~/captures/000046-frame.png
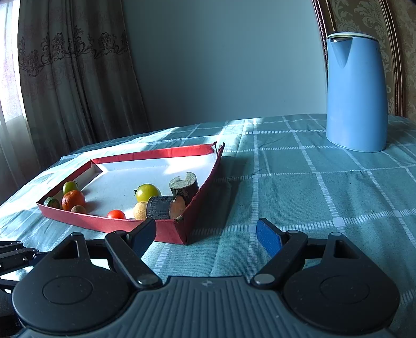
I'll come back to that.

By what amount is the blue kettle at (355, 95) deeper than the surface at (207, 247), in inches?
3.3 inches
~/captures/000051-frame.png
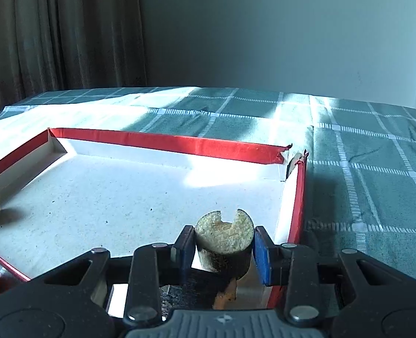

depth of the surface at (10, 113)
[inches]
20.9 inches
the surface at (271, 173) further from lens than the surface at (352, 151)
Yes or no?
no
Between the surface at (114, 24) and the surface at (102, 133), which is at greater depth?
the surface at (114, 24)
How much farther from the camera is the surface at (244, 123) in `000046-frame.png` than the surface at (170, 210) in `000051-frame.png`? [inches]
13.6 inches
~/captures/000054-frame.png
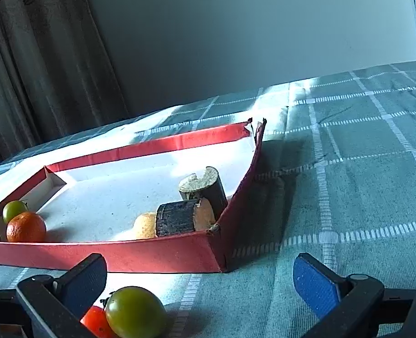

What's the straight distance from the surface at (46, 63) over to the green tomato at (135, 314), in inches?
51.0 inches
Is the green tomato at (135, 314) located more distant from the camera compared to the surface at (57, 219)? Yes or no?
no
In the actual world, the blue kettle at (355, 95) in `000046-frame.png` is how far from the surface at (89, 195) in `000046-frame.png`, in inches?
20.9 inches
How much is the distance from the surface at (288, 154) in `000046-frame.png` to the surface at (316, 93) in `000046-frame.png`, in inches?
29.7 inches
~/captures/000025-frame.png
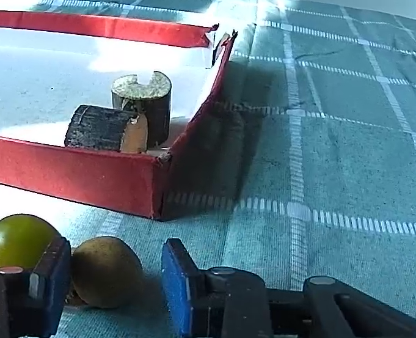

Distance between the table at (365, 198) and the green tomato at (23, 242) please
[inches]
7.1 inches
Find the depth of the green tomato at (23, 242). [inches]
6.1 inches
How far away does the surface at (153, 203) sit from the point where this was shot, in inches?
8.3 inches
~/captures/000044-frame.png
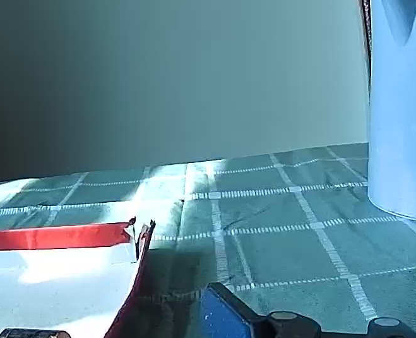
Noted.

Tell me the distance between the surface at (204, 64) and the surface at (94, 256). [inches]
32.6 inches
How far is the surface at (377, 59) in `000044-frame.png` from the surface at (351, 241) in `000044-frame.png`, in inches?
7.1 inches
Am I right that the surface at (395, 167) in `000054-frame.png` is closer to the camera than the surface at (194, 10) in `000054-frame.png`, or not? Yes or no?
yes
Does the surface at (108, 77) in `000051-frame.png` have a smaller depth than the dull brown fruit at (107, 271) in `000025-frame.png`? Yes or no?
no
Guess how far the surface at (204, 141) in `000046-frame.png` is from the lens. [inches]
18.7 inches
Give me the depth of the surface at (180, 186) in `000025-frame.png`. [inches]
9.5 inches
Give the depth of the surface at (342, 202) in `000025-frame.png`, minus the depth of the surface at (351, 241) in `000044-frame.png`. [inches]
-5.6 inches
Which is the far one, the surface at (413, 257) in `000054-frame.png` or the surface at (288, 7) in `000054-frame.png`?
the surface at (288, 7) in `000054-frame.png`
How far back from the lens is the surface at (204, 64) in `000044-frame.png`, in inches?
44.4 inches
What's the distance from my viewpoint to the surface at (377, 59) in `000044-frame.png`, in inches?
17.4 inches
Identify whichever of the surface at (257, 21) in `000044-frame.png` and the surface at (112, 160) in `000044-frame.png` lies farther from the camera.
the surface at (112, 160) in `000044-frame.png`
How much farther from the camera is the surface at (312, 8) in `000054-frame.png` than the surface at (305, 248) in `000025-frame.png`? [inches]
29.8 inches
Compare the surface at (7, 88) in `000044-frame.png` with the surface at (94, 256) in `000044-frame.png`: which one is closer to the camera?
the surface at (94, 256) in `000044-frame.png`
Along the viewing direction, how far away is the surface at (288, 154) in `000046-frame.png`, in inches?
13.0 inches
